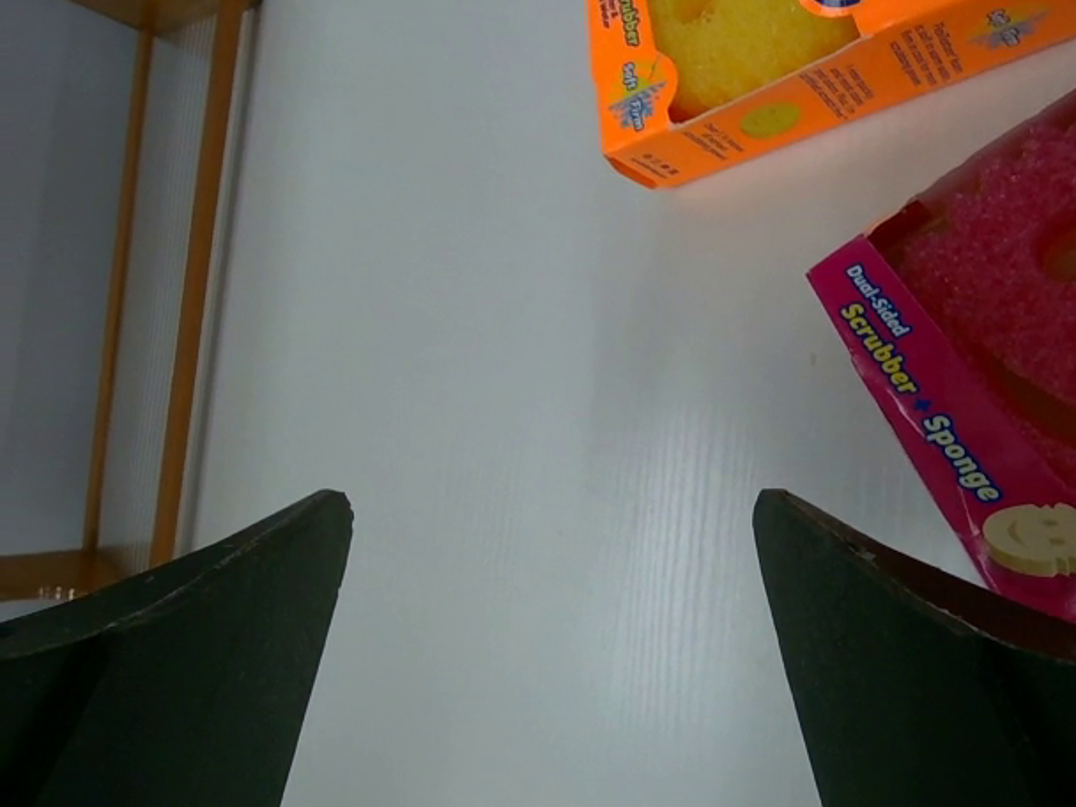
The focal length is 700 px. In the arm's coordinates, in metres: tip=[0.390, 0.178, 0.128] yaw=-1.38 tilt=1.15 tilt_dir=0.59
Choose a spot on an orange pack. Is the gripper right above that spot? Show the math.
Orange pack: at (926, 39)
Where the gripper would land: (768, 501)
Offset right in the image ~ 0.064 m
Offset up in the image ~ 0.122 m
Image right, in the arm's axes = (cos(yaw), sin(yaw)) = (cos(-1.38), sin(-1.38)) = (0.190, -0.982)
Image up, in the arm's axes = (-sin(yaw), cos(yaw)) = (0.982, 0.190)
Move = offset right * image right + offset up * image up = 0.064 * (0.190, -0.982) + 0.122 * (0.982, 0.190) = (0.132, -0.040) m
Target = tip + move = (0.390, 0.178) + (0.132, -0.040) = (0.522, 0.138) m
Length of the move = sqrt(0.132**2 + (-0.040)**2) = 0.138 m
Lined up (within 0.02 m)? 0.138 >= 0.02, so no
